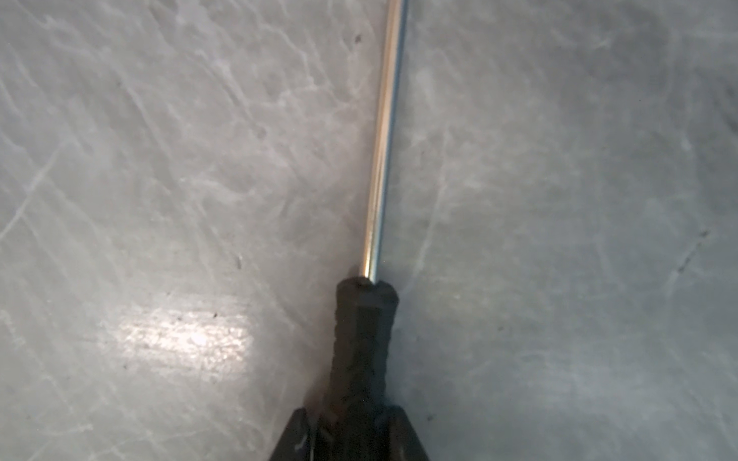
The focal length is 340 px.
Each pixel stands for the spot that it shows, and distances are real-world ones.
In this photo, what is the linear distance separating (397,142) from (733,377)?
0.115 m

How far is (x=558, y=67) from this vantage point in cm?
8.7

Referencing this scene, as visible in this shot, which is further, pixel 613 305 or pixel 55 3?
pixel 613 305

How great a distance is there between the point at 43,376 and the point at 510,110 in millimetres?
141

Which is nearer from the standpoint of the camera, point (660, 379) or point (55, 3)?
point (55, 3)

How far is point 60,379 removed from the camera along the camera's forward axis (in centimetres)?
8.8

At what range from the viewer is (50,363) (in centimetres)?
8.7

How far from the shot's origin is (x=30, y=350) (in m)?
0.087

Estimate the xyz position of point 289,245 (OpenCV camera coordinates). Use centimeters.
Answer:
(-2.1, 0.4, 8.8)

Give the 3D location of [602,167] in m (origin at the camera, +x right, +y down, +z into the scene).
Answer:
(0.059, -0.015, 0.091)

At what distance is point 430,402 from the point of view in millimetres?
97

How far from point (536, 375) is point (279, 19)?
0.111m

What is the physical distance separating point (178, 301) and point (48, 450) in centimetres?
5.8

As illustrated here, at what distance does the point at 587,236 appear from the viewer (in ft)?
0.305

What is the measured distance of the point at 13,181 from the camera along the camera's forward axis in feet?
0.264

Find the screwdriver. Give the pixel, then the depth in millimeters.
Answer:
(359, 346), 83 millimeters

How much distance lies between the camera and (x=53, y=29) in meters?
0.077
